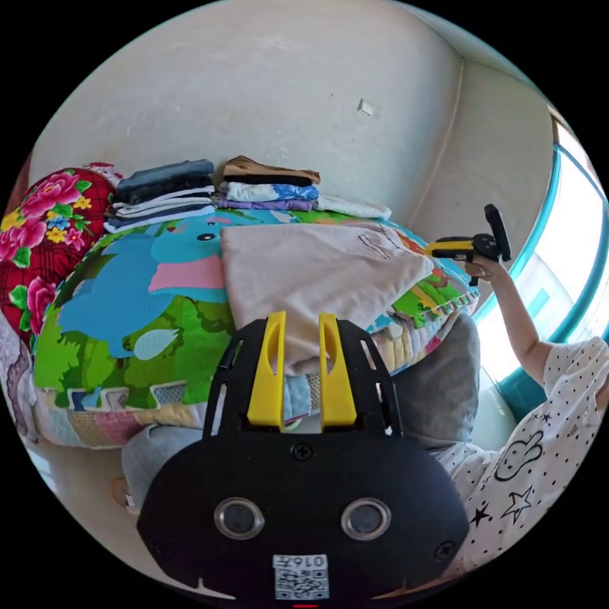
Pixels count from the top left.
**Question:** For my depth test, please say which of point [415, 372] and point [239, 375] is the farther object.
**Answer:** point [415, 372]

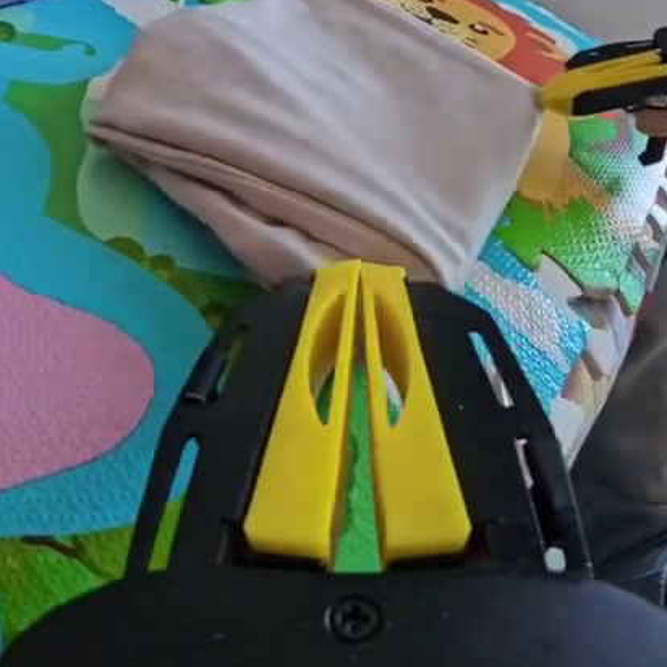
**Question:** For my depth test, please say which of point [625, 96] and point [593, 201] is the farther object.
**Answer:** point [593, 201]

